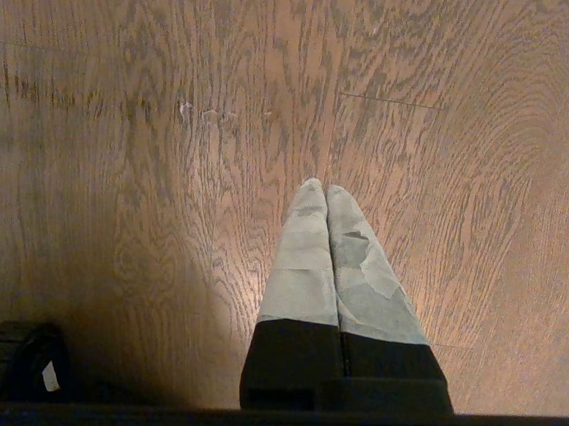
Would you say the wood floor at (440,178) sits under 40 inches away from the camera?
Yes
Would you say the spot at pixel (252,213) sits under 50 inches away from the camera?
Yes
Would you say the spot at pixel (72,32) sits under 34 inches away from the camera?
Yes
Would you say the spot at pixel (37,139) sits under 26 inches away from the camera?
Yes
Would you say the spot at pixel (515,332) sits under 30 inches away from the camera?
Yes
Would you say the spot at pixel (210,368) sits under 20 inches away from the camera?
No
